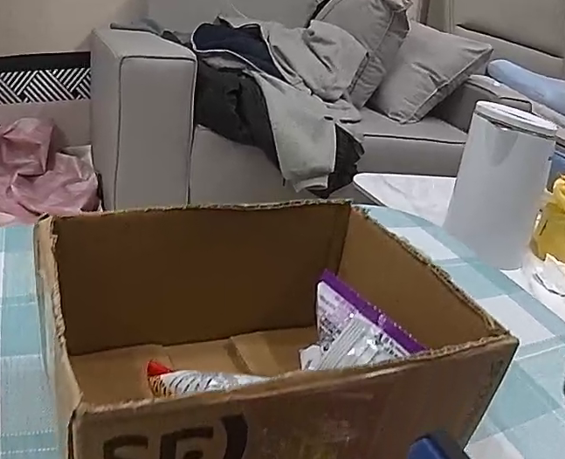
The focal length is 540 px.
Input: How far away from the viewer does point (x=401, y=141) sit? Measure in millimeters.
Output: 2111 mm
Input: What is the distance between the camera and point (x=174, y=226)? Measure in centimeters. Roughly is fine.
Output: 41 cm
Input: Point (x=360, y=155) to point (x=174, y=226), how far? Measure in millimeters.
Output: 1703 mm
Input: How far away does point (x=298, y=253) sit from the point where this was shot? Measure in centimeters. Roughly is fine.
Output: 46 cm
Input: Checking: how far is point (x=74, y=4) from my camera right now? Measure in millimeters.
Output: 2421 mm
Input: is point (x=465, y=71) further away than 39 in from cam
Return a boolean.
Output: true
